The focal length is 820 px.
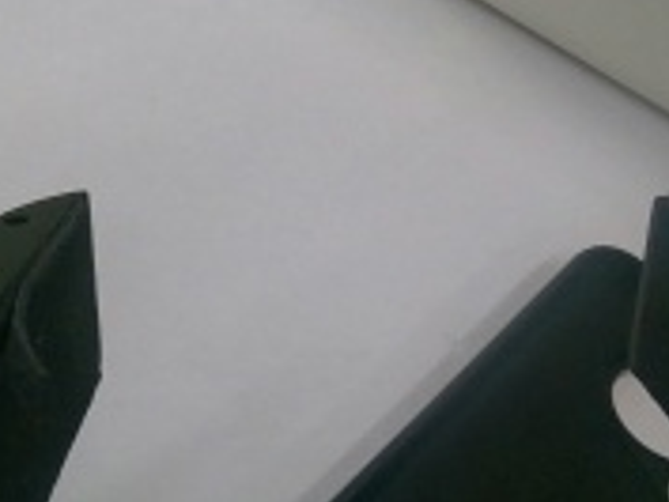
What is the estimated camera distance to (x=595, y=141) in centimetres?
29.4

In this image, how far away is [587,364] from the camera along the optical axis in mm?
218

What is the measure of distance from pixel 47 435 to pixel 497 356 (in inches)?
5.67

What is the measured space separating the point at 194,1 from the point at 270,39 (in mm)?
33

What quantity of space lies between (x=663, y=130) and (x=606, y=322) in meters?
0.111

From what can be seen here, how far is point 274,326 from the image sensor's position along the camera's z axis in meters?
0.206

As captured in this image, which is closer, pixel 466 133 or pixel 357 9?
pixel 466 133

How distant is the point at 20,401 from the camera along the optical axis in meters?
0.076

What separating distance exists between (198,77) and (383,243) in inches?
3.42

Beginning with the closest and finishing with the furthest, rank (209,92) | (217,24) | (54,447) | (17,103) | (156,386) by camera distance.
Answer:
(54,447)
(156,386)
(17,103)
(209,92)
(217,24)

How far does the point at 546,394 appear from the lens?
20.7 centimetres

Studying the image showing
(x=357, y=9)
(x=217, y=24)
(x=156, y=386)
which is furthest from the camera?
(x=357, y=9)

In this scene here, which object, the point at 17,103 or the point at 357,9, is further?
the point at 357,9

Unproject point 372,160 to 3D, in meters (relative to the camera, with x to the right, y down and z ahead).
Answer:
(0.012, -0.029, 0.259)

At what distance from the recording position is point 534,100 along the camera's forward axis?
30.4cm

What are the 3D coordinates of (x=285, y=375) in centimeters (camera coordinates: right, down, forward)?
(-1.2, 3.0, 19.7)

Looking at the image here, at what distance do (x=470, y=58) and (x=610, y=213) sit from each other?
3.29 inches

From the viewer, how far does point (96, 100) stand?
0.248m

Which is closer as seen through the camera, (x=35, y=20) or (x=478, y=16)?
(x=35, y=20)

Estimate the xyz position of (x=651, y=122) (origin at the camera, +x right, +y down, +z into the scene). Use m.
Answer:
(0.117, -0.048, 0.310)

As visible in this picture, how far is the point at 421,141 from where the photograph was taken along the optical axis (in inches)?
10.67

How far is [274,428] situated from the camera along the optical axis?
0.187 meters

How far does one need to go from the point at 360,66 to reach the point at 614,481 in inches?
6.48
